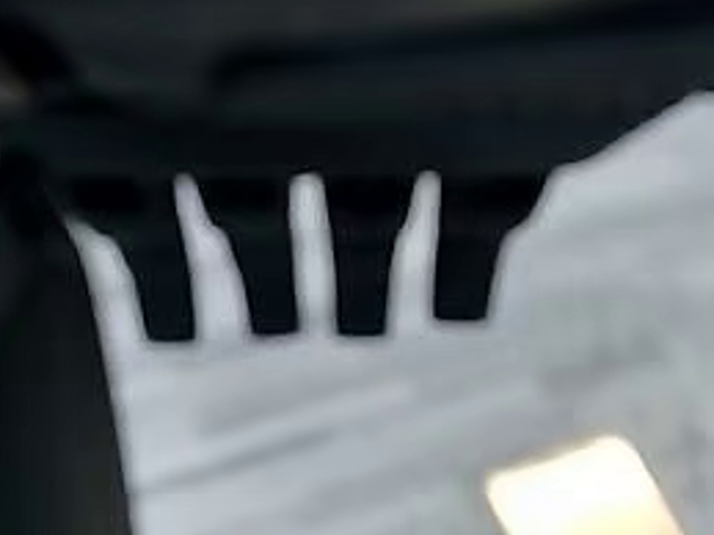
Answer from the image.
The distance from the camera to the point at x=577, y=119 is 0.072 metres.
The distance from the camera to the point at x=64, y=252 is 0.079 metres.
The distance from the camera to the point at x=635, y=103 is 0.068 metres.
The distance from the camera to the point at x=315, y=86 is 0.064 metres.
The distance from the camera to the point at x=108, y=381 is 0.089 metres.
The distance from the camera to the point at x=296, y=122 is 0.071 metres.
